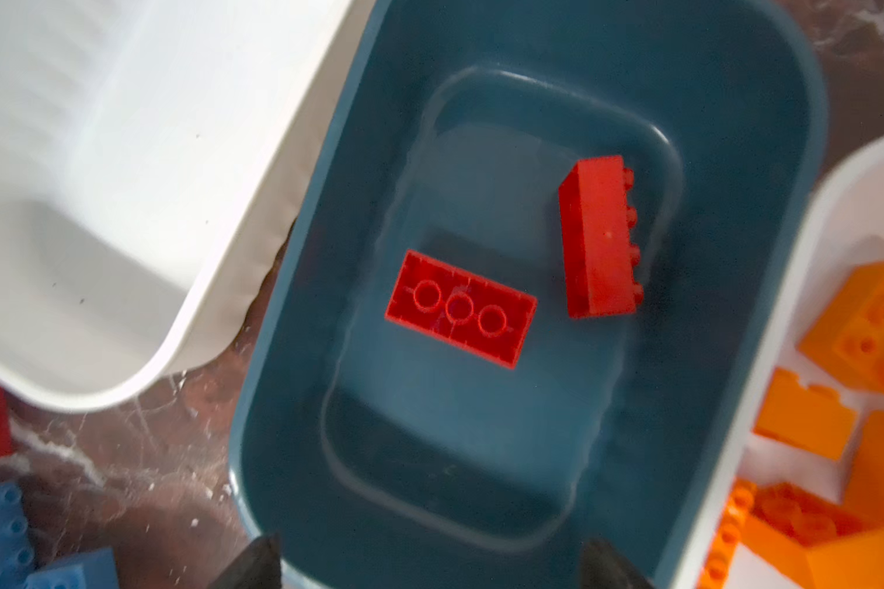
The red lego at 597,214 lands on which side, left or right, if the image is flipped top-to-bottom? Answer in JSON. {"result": "right"}
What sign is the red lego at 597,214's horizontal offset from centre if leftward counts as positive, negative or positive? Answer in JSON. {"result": "negative"}
